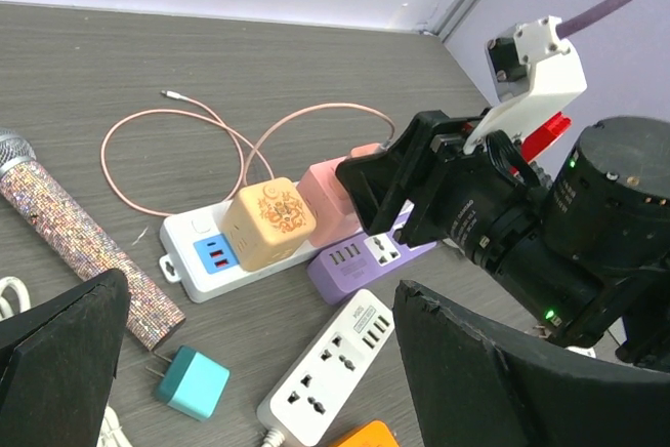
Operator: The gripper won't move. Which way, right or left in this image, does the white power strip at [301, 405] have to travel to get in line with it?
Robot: left
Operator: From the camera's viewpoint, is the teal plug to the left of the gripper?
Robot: yes
